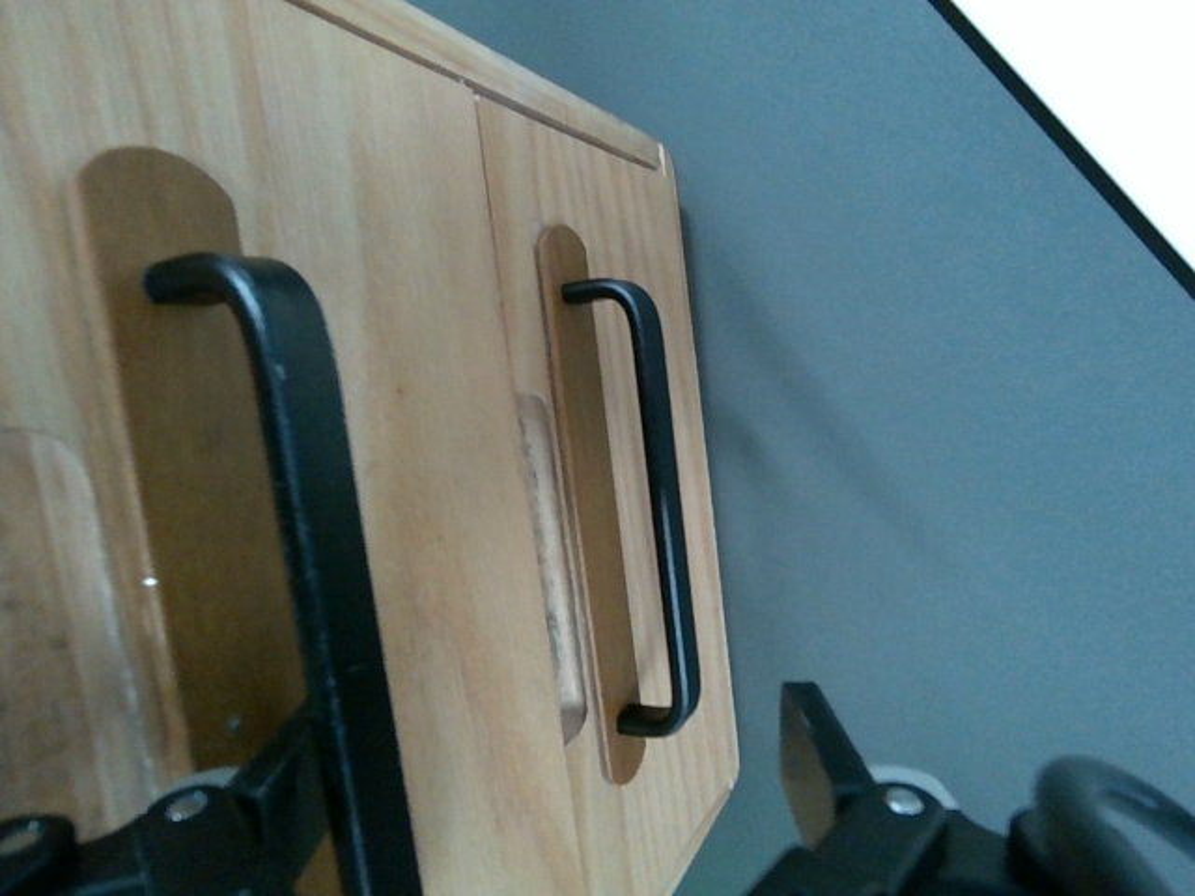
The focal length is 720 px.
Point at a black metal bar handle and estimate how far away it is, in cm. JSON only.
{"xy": [275, 308], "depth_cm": 11.5}
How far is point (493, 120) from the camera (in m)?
0.232
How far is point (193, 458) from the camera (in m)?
0.132
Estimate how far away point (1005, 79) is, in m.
0.292
